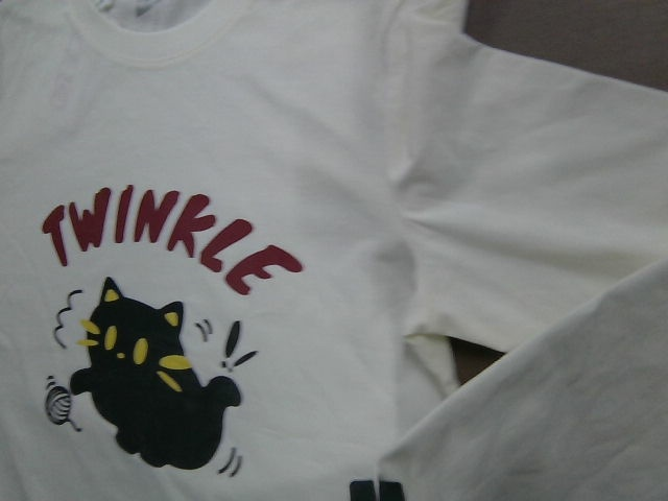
The picture puts pixel (378,281) at a depth of 0.289 m.
Taking depth into account, pixel (340,152) and pixel (378,281) are 0.083 m apart.
Pixel (292,412) is at a depth of 0.309 m.
The distance separating pixel (292,412) and pixel (542,61) is roughly 0.253 m.
The distance between the lens and pixel (340,152) is 0.299 m.
Comparing pixel (326,18) and pixel (105,414), the smaller distance from the camera belongs to pixel (326,18).
